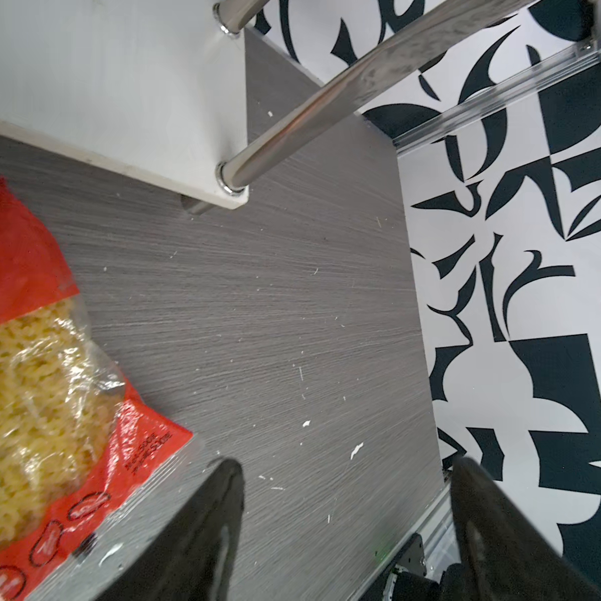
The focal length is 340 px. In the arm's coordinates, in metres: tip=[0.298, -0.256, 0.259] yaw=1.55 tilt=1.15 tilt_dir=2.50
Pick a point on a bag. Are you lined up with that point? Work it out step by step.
Bag: at (7, 436)
Spot straight below the gripper: (81, 453)
Gap right in the picture ≈ -0.037 m
Gap up in the picture ≈ 0.010 m
Picture right, in the arm's axes = (cos(yaw), sin(yaw)) = (cos(1.55), sin(1.55)) = (0.021, 1.000)
Picture up, in the arm's axes = (-sin(yaw), cos(yaw)) = (-1.000, 0.021)
Move = gap right × picture right + gap up × picture up = -0.037 × (0.021, 1.000) + 0.010 × (-1.000, 0.021) = (-0.011, -0.037) m
Target = tip + move = (0.298, -0.256) + (-0.011, -0.037) = (0.287, -0.293) m
Distance to move = √((-0.011)² + (-0.037)²) = 0.039 m
Lined up (within 0.02 m)? 0.039 ≥ 0.02, so no
